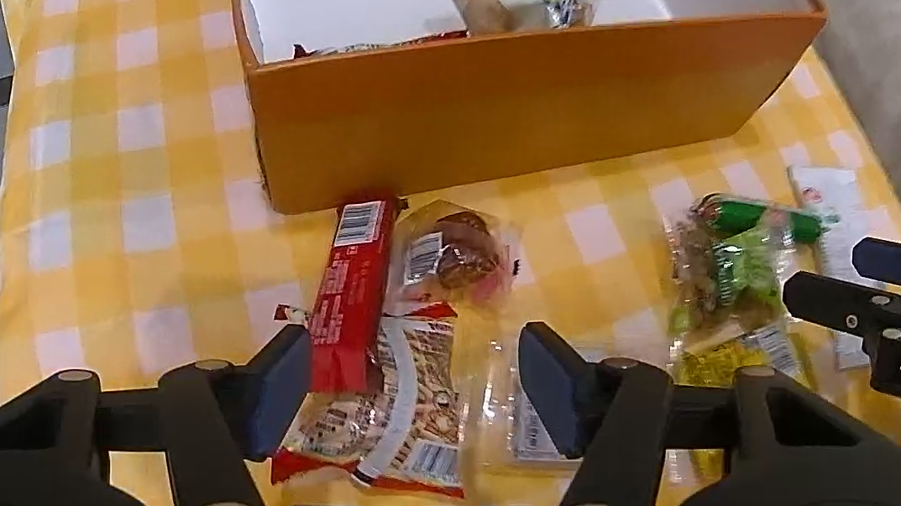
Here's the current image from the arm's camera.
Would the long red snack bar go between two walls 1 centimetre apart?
no
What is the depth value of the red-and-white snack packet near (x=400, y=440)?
22.5 centimetres
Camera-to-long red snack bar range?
23.0 centimetres
